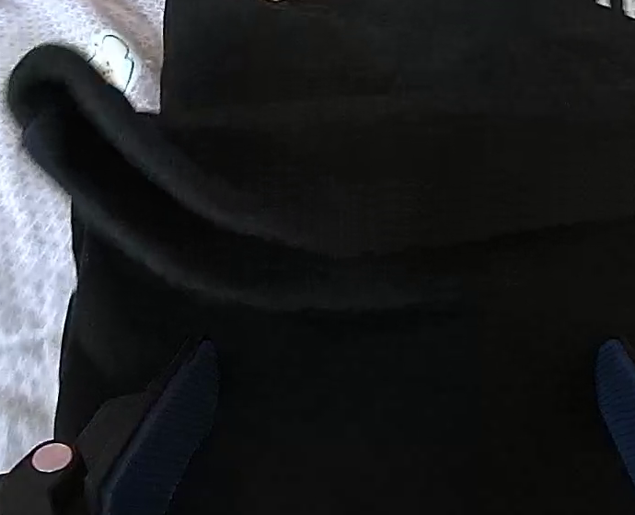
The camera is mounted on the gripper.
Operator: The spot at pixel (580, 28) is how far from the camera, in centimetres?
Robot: 18.4cm
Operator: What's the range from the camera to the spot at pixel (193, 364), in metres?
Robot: 0.112m
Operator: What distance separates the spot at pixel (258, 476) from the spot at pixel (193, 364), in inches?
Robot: 1.3in
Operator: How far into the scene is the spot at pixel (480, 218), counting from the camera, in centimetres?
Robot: 13.8cm
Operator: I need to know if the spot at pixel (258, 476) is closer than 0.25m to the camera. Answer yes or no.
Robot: Yes
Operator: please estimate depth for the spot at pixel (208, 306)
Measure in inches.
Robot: 5.4in
